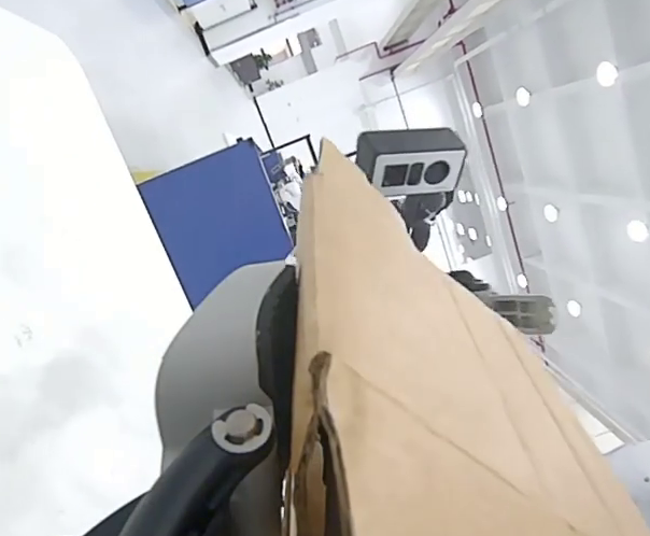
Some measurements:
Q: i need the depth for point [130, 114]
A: approximately 3.30 meters
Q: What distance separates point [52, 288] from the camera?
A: approximately 0.44 meters
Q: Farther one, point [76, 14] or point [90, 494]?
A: point [76, 14]
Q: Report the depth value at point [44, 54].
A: approximately 0.61 meters
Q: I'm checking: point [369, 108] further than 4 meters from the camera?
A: yes
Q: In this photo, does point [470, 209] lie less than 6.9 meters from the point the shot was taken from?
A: no
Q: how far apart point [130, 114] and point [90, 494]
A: approximately 3.30 meters
